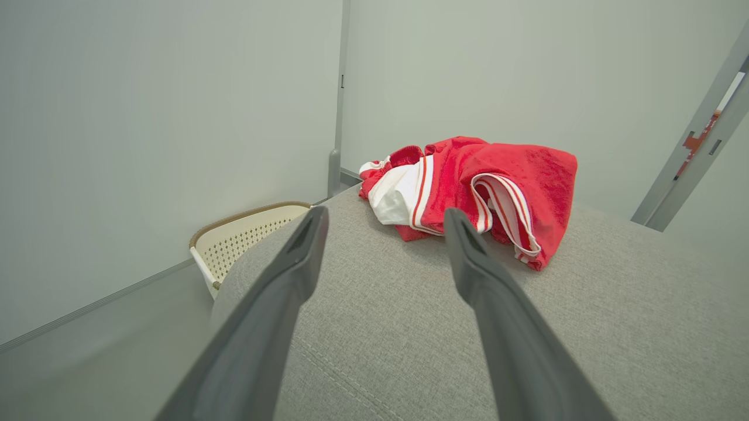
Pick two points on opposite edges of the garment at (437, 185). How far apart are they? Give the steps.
Physical span ≈ 27.6 cm
Endpoints: (361, 168), (569, 215)
Apparent span = √((569 - 361)² + (215 - 168)²) = 213 px
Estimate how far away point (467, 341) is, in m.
0.236
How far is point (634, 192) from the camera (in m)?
0.686
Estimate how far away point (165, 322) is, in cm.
53.9
